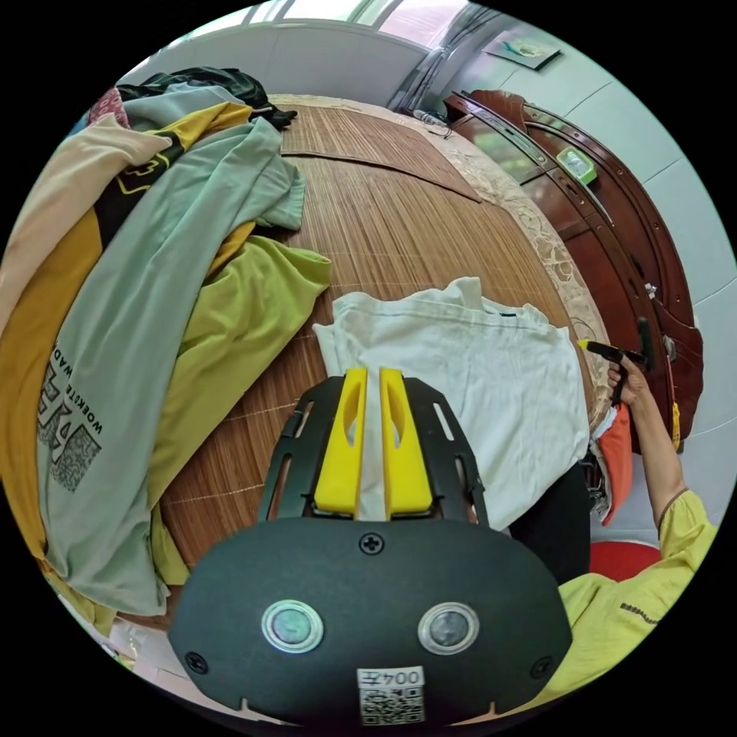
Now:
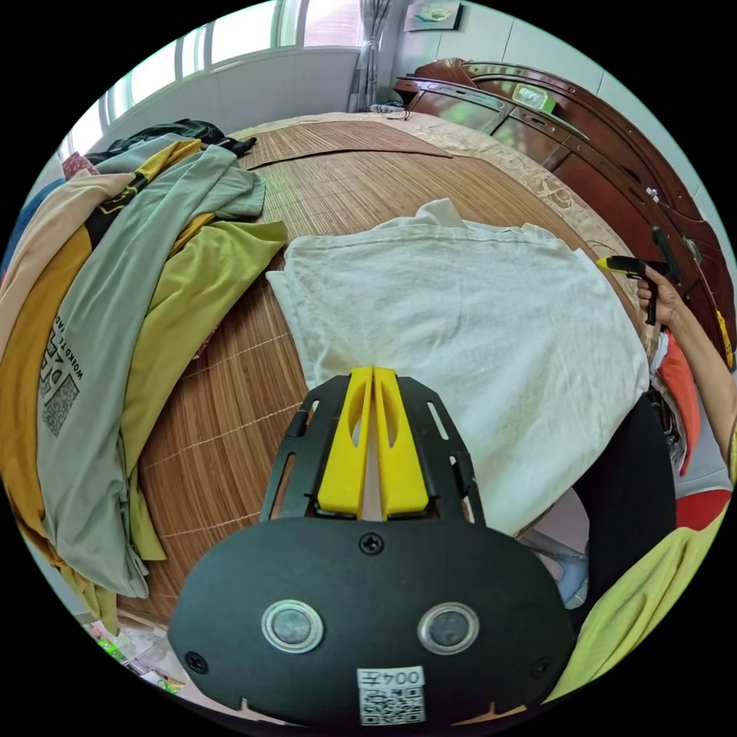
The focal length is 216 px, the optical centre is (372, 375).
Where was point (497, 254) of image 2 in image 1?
[500, 341]
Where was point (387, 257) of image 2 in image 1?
[420, 336]
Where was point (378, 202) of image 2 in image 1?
[414, 253]
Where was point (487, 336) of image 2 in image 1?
[475, 420]
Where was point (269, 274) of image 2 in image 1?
[316, 328]
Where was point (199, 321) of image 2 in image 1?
[241, 371]
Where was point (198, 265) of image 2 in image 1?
[242, 304]
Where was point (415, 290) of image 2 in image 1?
[436, 376]
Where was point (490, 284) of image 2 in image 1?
[488, 372]
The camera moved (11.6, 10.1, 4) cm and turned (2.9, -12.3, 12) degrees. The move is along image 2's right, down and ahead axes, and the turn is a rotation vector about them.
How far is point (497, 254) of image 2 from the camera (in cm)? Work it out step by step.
Match in image 1: (500, 341)
Lens distortion: too large to triangulate
Estimated depth ≈ 32.6 cm
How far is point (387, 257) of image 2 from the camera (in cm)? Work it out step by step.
Match in image 1: (420, 336)
Lens distortion: too large to triangulate
Estimated depth ≈ 28.7 cm
